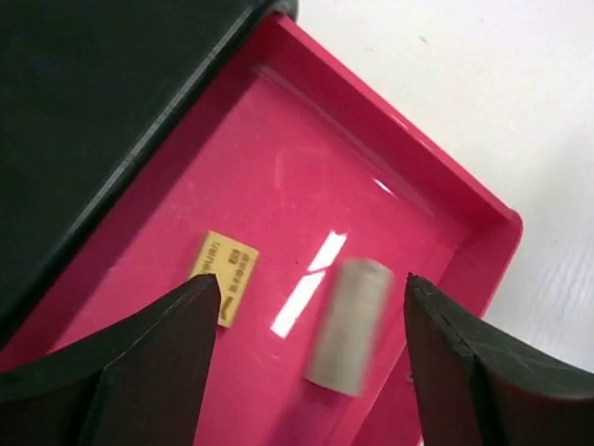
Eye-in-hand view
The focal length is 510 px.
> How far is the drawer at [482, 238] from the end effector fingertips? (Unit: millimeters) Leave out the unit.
117
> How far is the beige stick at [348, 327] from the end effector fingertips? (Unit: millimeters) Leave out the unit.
68
